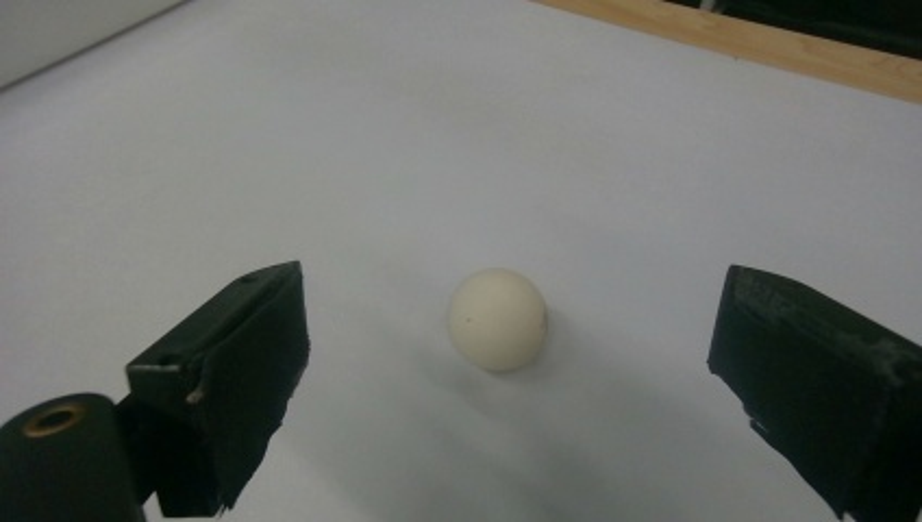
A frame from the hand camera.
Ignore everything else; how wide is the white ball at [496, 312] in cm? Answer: 3.7 cm wide.
